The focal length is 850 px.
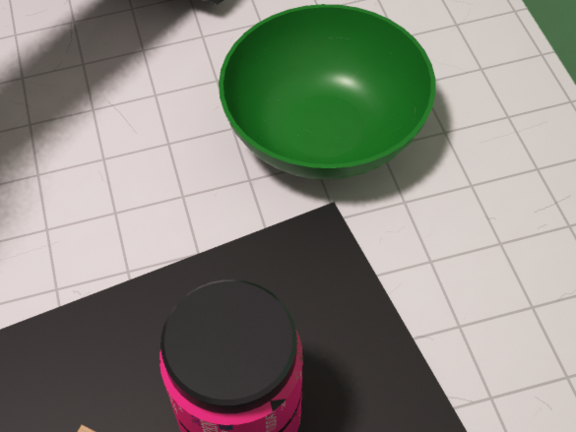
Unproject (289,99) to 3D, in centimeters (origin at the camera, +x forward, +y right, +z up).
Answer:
(59.3, 0.1, 8.1)

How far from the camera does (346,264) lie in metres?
0.53

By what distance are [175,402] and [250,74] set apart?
0.857 ft

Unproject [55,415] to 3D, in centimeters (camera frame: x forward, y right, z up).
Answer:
(47.2, -13.2, -11.3)

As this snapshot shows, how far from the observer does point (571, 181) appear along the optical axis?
0.56 meters

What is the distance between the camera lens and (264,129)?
1.884 feet

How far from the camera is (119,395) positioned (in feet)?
1.57

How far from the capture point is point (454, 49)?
2.043ft

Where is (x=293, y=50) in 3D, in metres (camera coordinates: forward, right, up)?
(0.593, 0.004, 0.115)

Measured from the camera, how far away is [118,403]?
476 mm

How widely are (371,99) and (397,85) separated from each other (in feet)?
0.07

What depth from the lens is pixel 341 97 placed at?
594 mm

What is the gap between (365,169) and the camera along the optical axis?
518 mm

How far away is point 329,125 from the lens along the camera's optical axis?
22.88 inches
